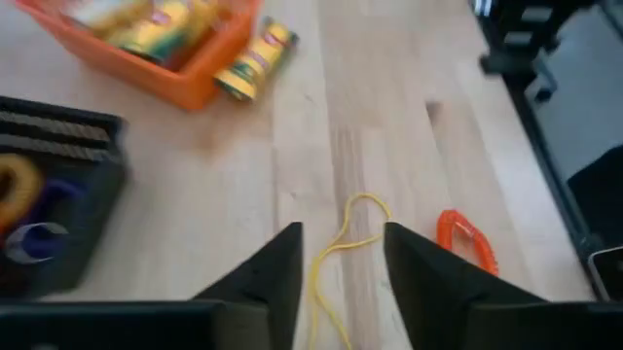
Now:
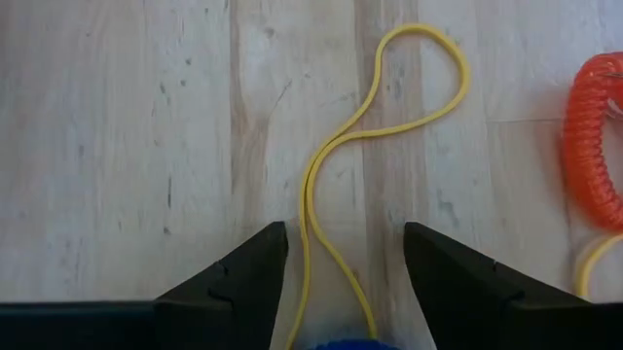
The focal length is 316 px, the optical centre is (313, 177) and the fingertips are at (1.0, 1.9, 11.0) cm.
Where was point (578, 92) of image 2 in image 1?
[441, 226]
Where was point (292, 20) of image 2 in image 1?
[304, 189]
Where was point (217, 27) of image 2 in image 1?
[267, 192]
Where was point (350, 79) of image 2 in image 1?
[333, 219]
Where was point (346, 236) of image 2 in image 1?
[335, 305]
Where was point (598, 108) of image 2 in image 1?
[448, 234]
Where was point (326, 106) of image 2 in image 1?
[322, 233]
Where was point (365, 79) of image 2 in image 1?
[340, 220]
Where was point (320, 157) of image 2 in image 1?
[320, 259]
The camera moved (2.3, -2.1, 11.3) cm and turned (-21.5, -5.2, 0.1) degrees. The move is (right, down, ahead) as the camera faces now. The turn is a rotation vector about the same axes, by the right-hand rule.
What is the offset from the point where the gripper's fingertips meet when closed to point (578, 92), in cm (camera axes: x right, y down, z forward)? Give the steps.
Match in image 1: (441, 226)
Lens distortion: small
Corrected for the turn = (441, 226) rotated by (21.5, 5.2, -0.1) degrees = (478, 105)
Shift in x = 478 - 578 = -100 px
Pixels from centre = 478 - 313 = 165 px
Depth = (focal length · move right - pixels from centre · move ahead) / shift = (316 · 2.3 - 165 · 11.3) / (-100) = (726.8 - 1864.5) / (-100) = -1137.7 / (-100) = 11.4 cm
Right of the camera = (x - centre x) · depth / focal length = (578 - 313) · 11.4 / 316 = 9.6 cm
Down from the camera = (y - centre y) · depth / focal length = (92 - 177) · 11.4 / 316 = -3.1 cm
From the fingertips = (right, down, depth) - fingertips = (9.6, -3.1, 11.4) - (1.0, 1.9, 11.0) = (8.6, -5.0, 0.4) cm
Would the fingertips close on that exact spot? no
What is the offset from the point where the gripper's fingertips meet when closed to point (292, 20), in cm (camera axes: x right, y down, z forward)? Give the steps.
Match in image 1: (304, 189)
Lens distortion: small
Corrected for the turn = (304, 189) rotated by (21.5, 5.2, -0.1) degrees = (333, 66)
Shift in y = 66 - 20 = 46 px
Pixels from centre = 66 - 177 = -111 px
Depth = (focal length · move down - pixels from centre · move ahead) / shift = (316 · (-2.1) - (-111) · 11.3) / 46 = (-663.6 - (-1254.3)) / 46 = 590.7 / 46 = 12.8 cm
Right of the camera = (x - centre x) · depth / focal length = (292 - 313) · 12.8 / 316 = -0.9 cm
Down from the camera = (y - centre y) · depth / focal length = (20 - 177) · 12.8 / 316 = -6.4 cm
From the fingertips = (right, down, depth) - fingertips = (-0.9, -6.4, 12.8) - (1.0, 1.9, 11.0) = (-1.9, -8.3, 1.8) cm
Would the fingertips close on that exact spot? no
